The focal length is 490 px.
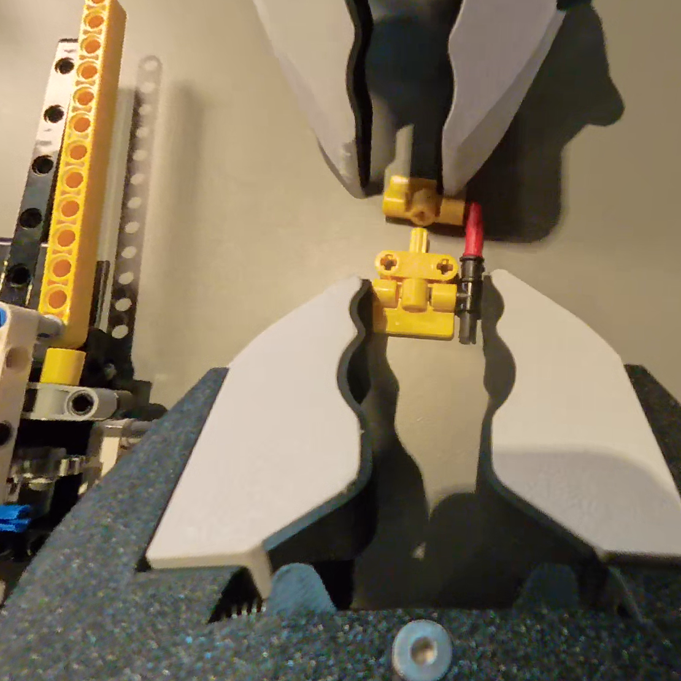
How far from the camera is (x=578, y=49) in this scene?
148mm

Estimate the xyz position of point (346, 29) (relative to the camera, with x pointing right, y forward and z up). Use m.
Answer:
(0.003, 0.114, 0.074)

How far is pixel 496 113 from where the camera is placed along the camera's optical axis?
0.118m

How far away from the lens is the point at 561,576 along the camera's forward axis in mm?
57

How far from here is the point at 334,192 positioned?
0.509 ft

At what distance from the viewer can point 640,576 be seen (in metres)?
0.056

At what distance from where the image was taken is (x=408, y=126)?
15.4 cm

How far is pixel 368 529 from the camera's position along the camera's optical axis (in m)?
0.080

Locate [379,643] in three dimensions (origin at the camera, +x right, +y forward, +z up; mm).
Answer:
(5, 52, -31)

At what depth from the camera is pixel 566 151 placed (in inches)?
5.66

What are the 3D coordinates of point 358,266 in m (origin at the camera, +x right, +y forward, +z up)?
(0.007, 0.150, 0.023)

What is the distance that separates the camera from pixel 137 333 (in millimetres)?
158
